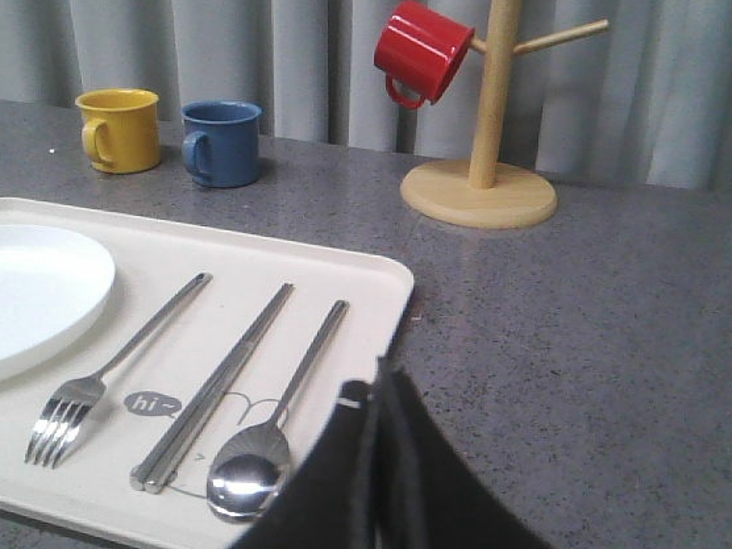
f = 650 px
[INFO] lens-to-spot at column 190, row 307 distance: 17.0 inches.
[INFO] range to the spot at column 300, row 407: 14.1 inches.
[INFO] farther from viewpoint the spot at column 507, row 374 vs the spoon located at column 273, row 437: The spot at column 507, row 374.
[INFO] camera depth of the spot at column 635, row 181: 27.4 inches.
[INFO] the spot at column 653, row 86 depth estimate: 25.7 inches.
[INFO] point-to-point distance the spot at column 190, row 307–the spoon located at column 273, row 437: 5.7 inches.
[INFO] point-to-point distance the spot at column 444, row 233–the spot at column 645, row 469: 10.6 inches.
